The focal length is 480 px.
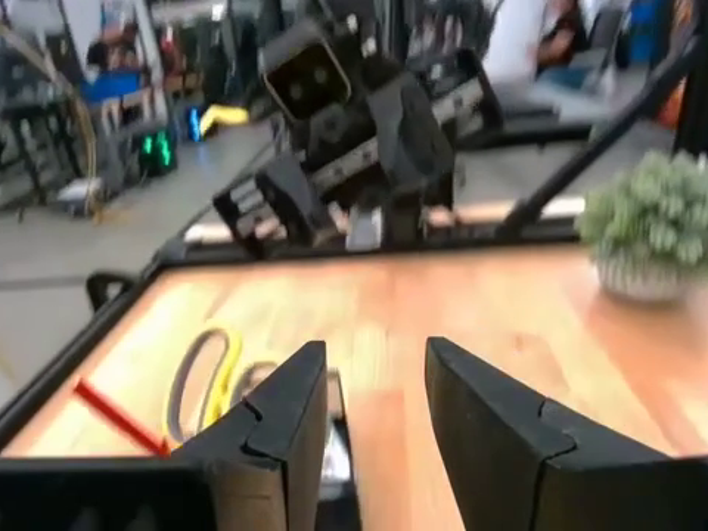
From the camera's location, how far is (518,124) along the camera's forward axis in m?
1.071

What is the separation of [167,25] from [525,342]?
5192mm

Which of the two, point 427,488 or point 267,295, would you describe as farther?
point 267,295

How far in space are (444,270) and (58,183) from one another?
14.364 ft

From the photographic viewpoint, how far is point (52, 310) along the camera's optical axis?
238.7 centimetres

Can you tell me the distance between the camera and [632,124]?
0.593m

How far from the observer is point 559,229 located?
66.6 centimetres

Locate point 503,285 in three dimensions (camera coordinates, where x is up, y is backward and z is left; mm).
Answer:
(-24, -578, -177)

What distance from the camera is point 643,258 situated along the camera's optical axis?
46.5 cm

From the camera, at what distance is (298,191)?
26.4 cm

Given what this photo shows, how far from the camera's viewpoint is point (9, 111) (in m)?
3.460

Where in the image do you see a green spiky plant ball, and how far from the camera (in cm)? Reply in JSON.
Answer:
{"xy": [671, 221], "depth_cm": 45.0}

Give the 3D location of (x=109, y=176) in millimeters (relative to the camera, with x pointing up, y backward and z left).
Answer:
(795, -4130, 2175)

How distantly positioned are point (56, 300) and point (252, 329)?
2458mm

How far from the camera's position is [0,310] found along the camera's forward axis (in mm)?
2439

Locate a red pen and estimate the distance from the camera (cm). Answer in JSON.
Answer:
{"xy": [118, 421], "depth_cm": 22.1}

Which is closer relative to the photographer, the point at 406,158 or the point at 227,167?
the point at 406,158

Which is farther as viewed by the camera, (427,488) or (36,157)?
(36,157)

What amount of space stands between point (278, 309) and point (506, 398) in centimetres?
51.4
